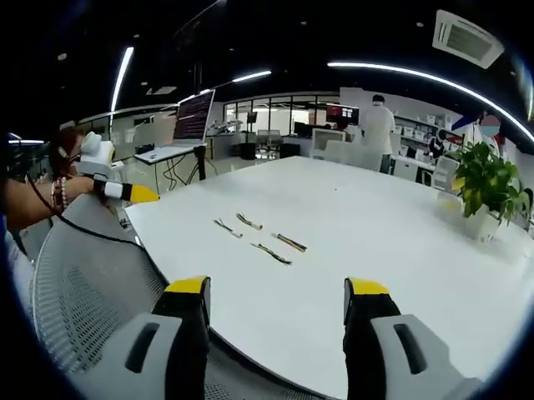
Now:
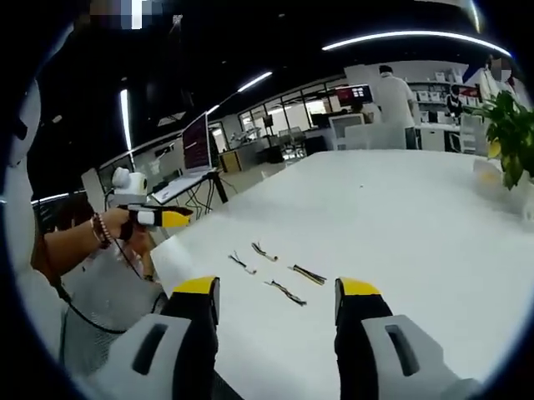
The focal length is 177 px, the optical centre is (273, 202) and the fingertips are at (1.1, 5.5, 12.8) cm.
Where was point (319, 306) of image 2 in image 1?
[302, 267]
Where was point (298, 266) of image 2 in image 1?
[282, 235]
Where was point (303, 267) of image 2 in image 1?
[287, 237]
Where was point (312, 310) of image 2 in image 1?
[297, 270]
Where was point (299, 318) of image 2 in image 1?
[284, 275]
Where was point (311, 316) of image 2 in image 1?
[296, 274]
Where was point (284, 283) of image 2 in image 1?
[270, 247]
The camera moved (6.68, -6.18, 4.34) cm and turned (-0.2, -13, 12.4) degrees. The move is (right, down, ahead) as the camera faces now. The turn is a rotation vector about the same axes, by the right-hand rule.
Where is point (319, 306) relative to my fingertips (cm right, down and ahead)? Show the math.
Same point in image 1: (302, 267)
Lens distortion: too large to triangulate
Estimated depth ~ 21.8 cm
Right of the camera ~ 6.6 cm
Down from the camera ~ 15.0 cm
From the fingertips = (right, down, depth) - fingertips = (6.6, 15.0, 21.8) - (1.1, 5.5, 12.8) = (5.5, 9.5, 9.0) cm
Between the fingers? no
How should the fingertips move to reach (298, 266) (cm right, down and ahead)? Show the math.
Same point in image 1: (282, 235)
Lens distortion: too large to triangulate
Estimated depth ~ 30.5 cm
Right of the camera ~ 4.5 cm
Down from the camera ~ 11.6 cm
From the fingertips = (right, down, depth) - fingertips = (4.5, 11.6, 30.5) - (1.1, 5.5, 12.8) = (3.4, 6.1, 17.7) cm
Between the fingers? no
